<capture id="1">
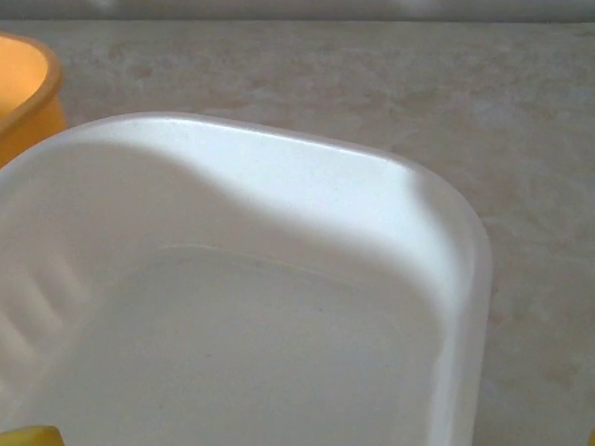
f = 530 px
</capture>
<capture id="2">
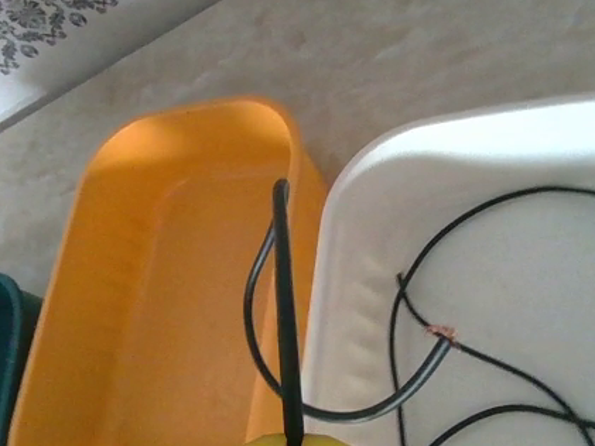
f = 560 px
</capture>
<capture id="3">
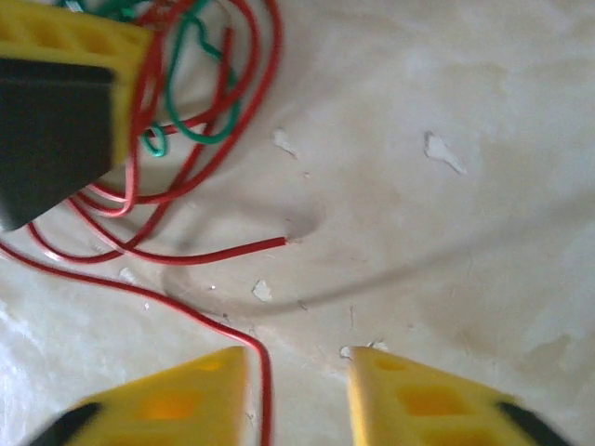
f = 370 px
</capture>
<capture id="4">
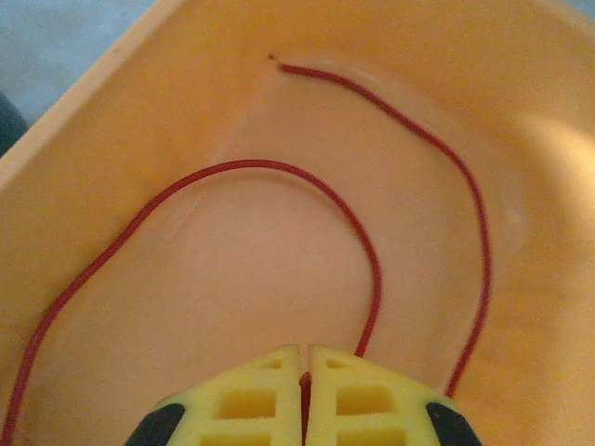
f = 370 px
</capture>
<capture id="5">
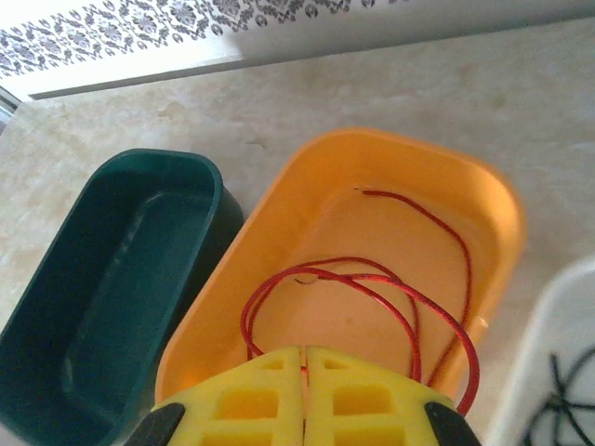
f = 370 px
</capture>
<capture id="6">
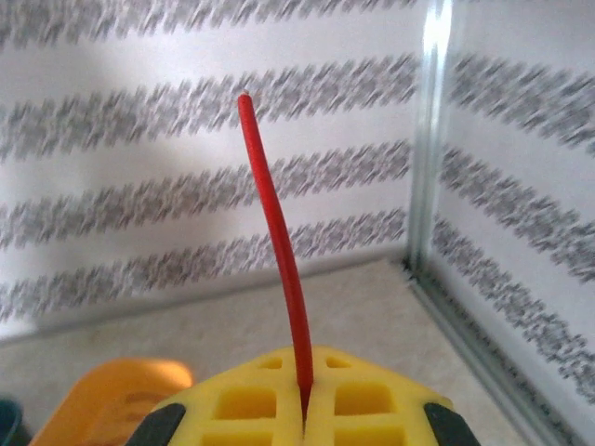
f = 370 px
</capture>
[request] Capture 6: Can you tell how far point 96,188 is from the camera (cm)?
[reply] 54.8
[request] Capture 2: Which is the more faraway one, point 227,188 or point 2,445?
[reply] point 227,188
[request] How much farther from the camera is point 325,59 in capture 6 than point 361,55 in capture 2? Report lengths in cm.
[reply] 15.4
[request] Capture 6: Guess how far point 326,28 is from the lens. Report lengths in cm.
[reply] 51.0
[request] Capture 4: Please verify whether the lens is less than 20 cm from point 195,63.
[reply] yep
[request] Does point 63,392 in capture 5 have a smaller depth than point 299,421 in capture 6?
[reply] nope
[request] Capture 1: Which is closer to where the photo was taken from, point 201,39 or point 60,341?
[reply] point 60,341
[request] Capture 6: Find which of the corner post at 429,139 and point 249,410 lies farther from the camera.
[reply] corner post at 429,139
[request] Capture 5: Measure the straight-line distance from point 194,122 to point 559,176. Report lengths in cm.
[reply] 37.1
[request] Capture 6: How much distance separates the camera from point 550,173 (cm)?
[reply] 40.4
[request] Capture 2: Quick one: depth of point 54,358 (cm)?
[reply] 32.7
